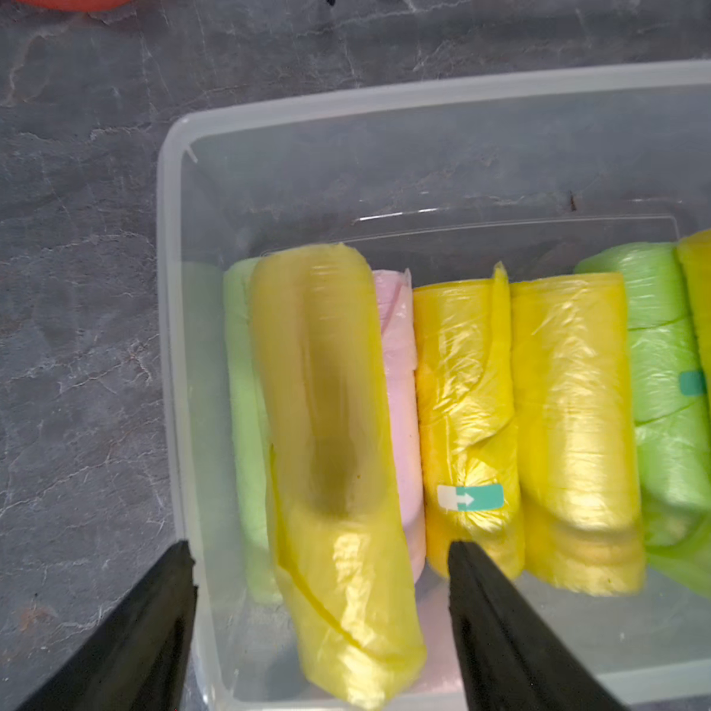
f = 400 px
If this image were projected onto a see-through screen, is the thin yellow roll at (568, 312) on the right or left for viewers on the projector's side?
Right

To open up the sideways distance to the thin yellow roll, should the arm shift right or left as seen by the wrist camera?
Left

